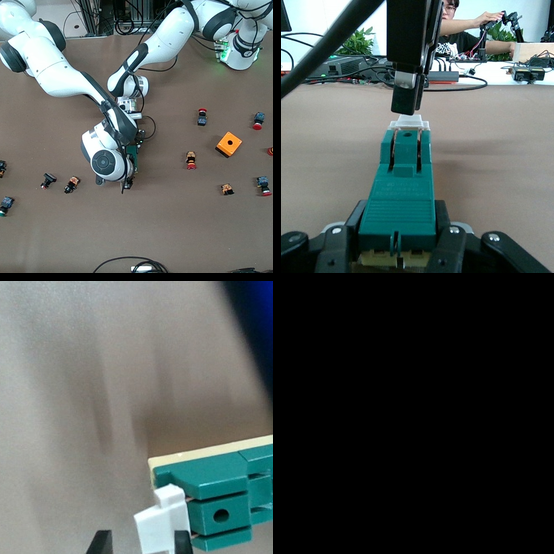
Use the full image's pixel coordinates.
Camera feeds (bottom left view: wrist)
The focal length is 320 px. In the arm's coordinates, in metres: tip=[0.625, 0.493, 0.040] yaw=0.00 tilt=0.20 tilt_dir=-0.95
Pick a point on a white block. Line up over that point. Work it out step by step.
White block: pixel (164, 530)
Going straight down, the gripper lands at: (141, 549)
Gap right in the picture ≈ 0.012 m
Gap up in the picture ≈ 0.012 m
Picture right, in the arm's axes = (cos(yaw), sin(yaw)) = (cos(0.00), sin(0.00)) = (1.000, 0.000)
Picture up, in the arm's axes = (-sin(yaw), cos(yaw)) = (0.000, 1.000)
Move = gap right * picture right + gap up * picture up = 0.012 * (1.000, 0.000) + 0.012 * (0.000, 1.000) = (0.012, 0.012) m
New position = tip + move = (0.625, 0.493) + (0.012, 0.012) = (0.637, 0.505) m
Distance to move = sqrt(0.012^2 + 0.012^2) = 0.017 m
Lined up to begin with (within 0.02 m)? 0.017 < 0.02, so yes
